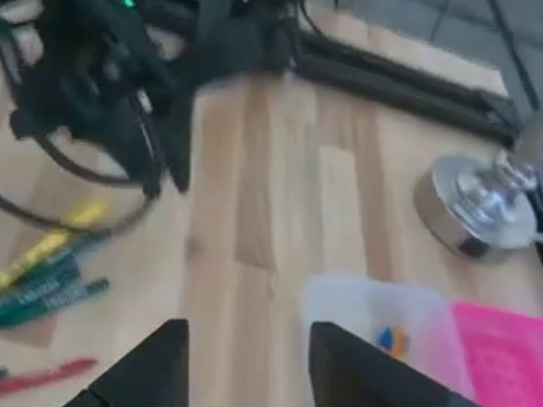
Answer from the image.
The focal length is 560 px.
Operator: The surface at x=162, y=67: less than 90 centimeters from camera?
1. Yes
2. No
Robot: 1
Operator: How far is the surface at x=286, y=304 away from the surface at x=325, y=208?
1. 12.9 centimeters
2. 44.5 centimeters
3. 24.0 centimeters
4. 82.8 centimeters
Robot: 1
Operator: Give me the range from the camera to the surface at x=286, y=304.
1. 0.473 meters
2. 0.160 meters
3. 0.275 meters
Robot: 1
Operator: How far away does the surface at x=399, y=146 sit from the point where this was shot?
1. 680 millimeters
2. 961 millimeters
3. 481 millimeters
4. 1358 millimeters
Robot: 1
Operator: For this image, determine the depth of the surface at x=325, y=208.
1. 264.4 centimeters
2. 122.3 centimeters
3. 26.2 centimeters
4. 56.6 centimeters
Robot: 4
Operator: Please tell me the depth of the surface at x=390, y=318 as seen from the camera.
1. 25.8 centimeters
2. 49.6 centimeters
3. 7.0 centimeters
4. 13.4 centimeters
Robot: 2
